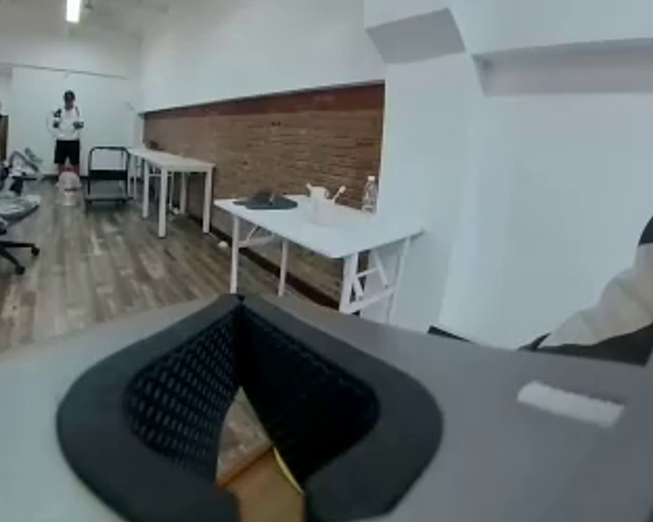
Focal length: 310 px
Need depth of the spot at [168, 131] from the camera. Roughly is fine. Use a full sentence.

The depth at the spot at [168, 131] is 13 ft.

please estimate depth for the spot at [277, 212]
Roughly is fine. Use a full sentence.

Measured from the camera, the spot at [277, 212] is 5 ft away.

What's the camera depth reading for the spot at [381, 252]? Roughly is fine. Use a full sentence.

In this image, the depth of the spot at [381, 252] is roughly 5 ft.

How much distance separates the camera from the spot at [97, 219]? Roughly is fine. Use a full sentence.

Looking through the camera, the spot at [97, 219] is about 10 ft away.

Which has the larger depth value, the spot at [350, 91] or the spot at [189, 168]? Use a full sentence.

Of the spot at [350, 91] and the spot at [189, 168], the more remote from the camera is the spot at [189, 168].

